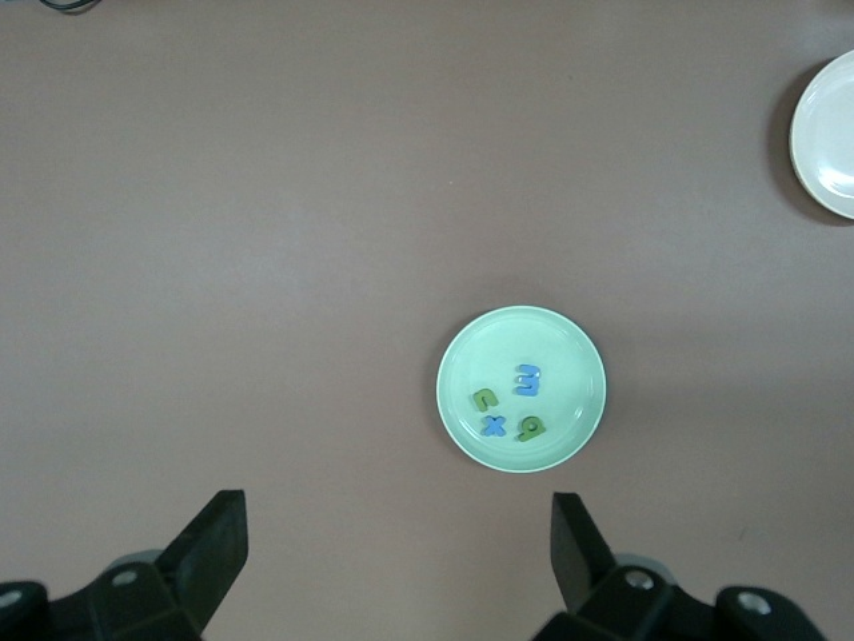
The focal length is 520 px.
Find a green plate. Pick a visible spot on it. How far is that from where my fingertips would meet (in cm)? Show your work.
Where the fingertips would meet: pixel (398, 521), depth ≈ 16.4 cm
Green plate: pixel (521, 386), depth ≈ 63.2 cm
Ahead = object depth − fingertip depth = 63.2 − 16.4 = 46.8 cm
Right of the fingertips ≈ 12.0 cm
Down from the fingertips ≈ 1.1 cm
Distance = √(ahead² + right² + down²) = √(46.8² + 12.0² + 1.1²) = 48.3 cm
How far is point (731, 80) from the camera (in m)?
0.610
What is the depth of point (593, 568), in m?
0.114
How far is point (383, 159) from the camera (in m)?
0.620
